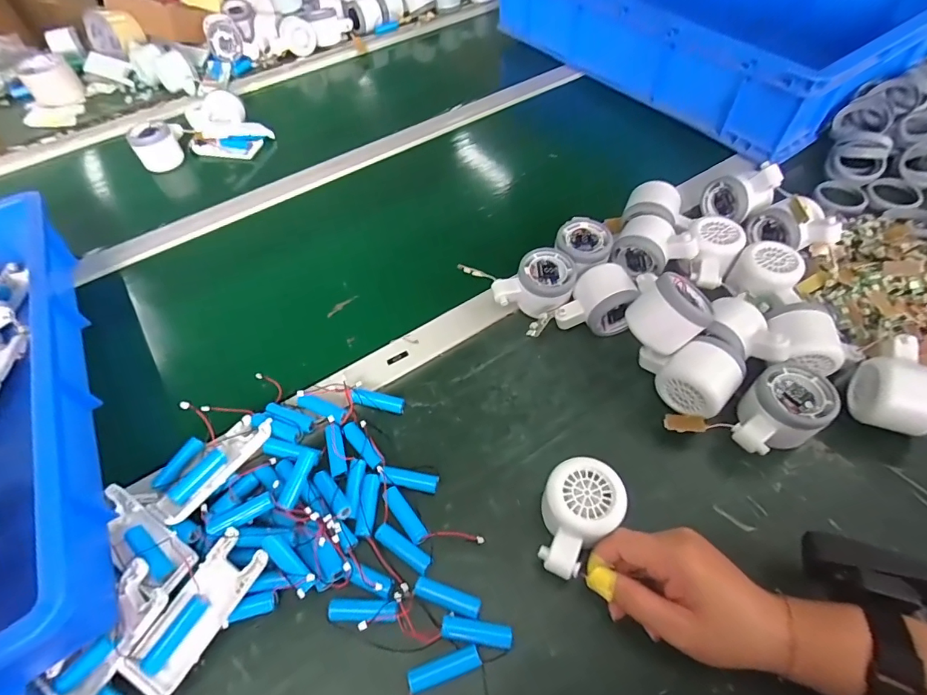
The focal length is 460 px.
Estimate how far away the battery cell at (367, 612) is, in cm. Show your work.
Endpoints: (327, 610), (397, 612)
Real span ≈ 5.1 cm
Span in pixels = sqrt((397 - 327)^2 + (612 - 610)^2) = 70 px
Depth = focal length * real span / span in pixels = 460 * 5.1 / 70 = 33.5 cm
